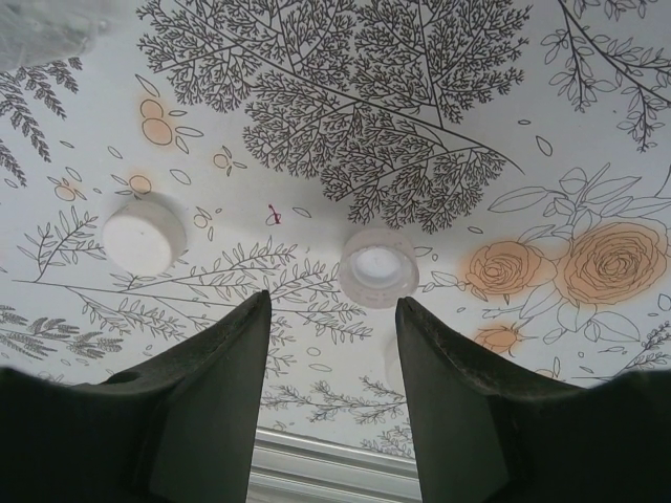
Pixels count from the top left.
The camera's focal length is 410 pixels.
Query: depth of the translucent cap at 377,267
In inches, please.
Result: 6.2
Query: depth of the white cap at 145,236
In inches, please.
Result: 6.3
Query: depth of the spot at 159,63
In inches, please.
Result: 5.3
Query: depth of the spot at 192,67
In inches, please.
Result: 5.3
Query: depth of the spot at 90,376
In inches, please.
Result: 9.0
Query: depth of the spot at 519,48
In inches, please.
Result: 4.9
